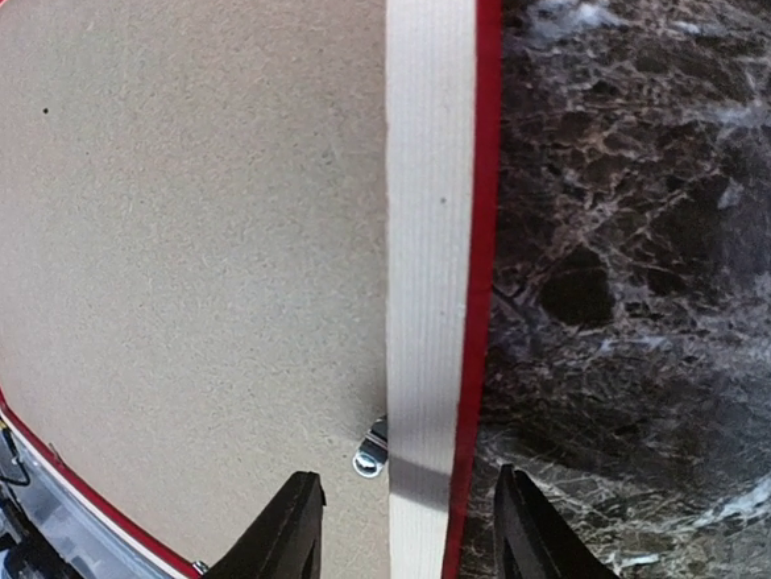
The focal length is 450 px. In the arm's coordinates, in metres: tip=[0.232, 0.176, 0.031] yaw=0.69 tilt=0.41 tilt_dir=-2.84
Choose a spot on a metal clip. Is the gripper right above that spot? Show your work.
Metal clip: pixel (371, 457)
Going straight down, the gripper lands at: (412, 486)
Gap right in the image ≈ -0.015 m
Gap up in the image ≈ -0.004 m
Image right, in the arm's axes = (cos(yaw), sin(yaw)) = (cos(0.69), sin(0.69)) = (0.771, 0.637)
Image up, in the arm's axes = (-sin(yaw), cos(yaw)) = (-0.637, 0.771)
Move = gap right * image right + gap up * image up = -0.015 * (0.771, 0.637) + (-0.004) * (-0.637, 0.771) = (-0.009, -0.013) m
New position = tip + move = (0.232, 0.176) + (-0.009, -0.013) = (0.223, 0.163) m
Length of the move = sqrt((-0.009)^2 + (-0.013)^2) = 0.016 m
Lined up (within 0.02 m)? 0.016 < 0.02, so yes
